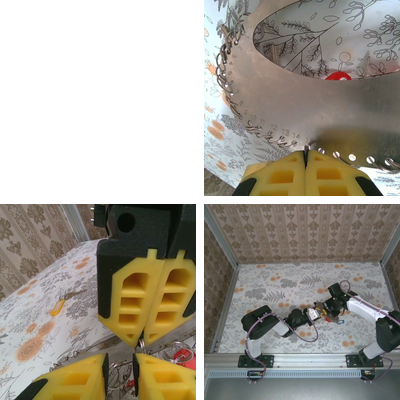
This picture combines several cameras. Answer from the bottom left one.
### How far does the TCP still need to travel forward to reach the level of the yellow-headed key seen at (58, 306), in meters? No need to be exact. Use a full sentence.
In the pointing direction, the distance still to close between the jaws and the yellow-headed key seen at (58, 306) is 0.22 m.

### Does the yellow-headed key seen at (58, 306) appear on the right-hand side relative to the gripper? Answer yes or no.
No.

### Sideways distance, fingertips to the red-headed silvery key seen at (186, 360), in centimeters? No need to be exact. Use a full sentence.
Measured sideways from the fingers, the position of the red-headed silvery key seen at (186, 360) is 6 cm to the right.

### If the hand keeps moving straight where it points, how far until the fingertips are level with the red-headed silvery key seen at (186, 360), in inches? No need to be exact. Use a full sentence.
In the gripper's forward direction, the gap from the tips to the red-headed silvery key seen at (186, 360) measures 1 in.

